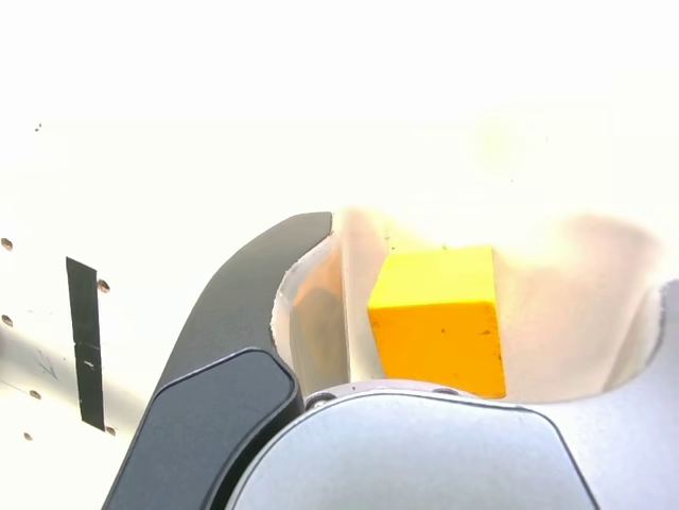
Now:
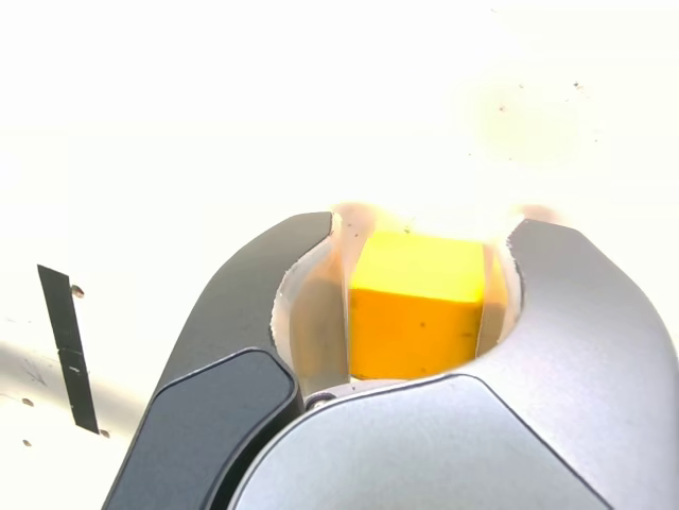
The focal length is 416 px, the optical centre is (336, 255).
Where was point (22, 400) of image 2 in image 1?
[30, 392]
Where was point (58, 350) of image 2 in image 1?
[75, 343]
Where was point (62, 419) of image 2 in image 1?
[68, 414]
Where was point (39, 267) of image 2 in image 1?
[68, 259]
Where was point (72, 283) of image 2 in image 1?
[99, 277]
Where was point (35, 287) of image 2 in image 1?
[60, 280]
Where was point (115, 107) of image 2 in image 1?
[165, 110]
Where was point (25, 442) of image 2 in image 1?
[27, 435]
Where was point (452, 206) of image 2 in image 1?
[488, 224]
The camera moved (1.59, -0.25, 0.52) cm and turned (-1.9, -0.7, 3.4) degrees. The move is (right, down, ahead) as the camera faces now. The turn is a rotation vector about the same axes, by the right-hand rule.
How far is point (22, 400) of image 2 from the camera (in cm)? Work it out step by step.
Match in image 1: (30, 392)
Lens distortion: small
Without the rotation = (30, 392) rotated by (1.9, 0.7, -3.4) degrees = (49, 393)
Shift in x = 49 - 22 = 27 px
Pixels from centre = 49 - 336 = -287 px
Depth = (focal length * move right - pixels from centre * move ahead) / shift = (416 * 1.59 - (-287) * 0.52) / 27 = (661.44 - (-149.24)) / 27 = 810.68 / 27 = 30.0 cm
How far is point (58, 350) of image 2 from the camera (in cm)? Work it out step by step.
Match in image 1: (75, 343)
Lens distortion: small
Without the rotation = (75, 343) rotated by (1.9, 0.7, -3.4) degrees = (89, 343)
Shift in x = 89 - 58 = 31 px
Pixels from centre = 89 - 336 = -247 px
Depth = (focal length * move right - pixels from centre * move ahead) / shift = (416 * 1.59 - (-247) * 0.52) / 31 = (661.44 - (-128.44)) / 31 = 789.88 / 31 = 25.5 cm
